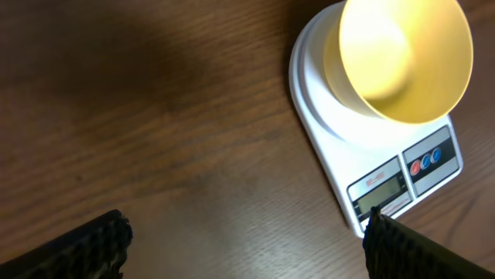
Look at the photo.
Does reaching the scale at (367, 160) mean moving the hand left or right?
Right!
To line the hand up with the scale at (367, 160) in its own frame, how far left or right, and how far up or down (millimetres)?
The gripper should go 117 mm to the right and 55 mm down.
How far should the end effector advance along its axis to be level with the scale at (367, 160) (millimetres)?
The scale at (367, 160) is 142 mm ahead.
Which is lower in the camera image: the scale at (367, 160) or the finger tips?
The finger tips are lower in the camera image.
